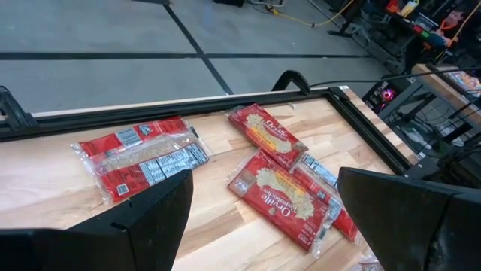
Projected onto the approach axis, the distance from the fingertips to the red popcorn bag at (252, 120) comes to 16 in.
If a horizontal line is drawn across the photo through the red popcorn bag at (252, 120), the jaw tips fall below it.
